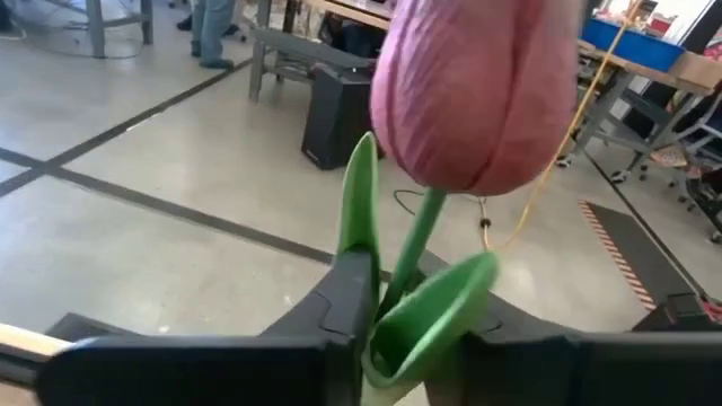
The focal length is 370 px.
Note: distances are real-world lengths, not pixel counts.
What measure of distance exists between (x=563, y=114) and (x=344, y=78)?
6.654 feet

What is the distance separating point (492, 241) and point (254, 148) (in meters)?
1.523

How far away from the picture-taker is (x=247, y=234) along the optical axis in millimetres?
1655

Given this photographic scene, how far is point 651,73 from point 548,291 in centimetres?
216.8

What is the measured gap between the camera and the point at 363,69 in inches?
85.94

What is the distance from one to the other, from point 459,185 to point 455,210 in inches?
90.33

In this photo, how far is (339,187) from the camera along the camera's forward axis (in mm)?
2148

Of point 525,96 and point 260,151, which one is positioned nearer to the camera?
point 525,96

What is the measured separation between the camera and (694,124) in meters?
3.392

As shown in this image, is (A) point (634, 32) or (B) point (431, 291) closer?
(B) point (431, 291)

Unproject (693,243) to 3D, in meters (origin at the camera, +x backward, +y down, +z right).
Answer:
(-2.804, 0.340, 2.582)

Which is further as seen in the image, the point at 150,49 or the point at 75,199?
the point at 150,49

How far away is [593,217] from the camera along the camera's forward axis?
2744 mm

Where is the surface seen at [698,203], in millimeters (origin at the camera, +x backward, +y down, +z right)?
(-3284, 42, 3073)

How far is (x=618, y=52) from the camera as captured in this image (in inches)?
115.60

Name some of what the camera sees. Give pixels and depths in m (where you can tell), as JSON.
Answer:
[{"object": "pink tulip", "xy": [474, 91], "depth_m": 0.065}, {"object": "leaf", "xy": [434, 310]}]

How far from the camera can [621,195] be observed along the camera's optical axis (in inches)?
126.91

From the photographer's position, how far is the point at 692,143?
3538mm
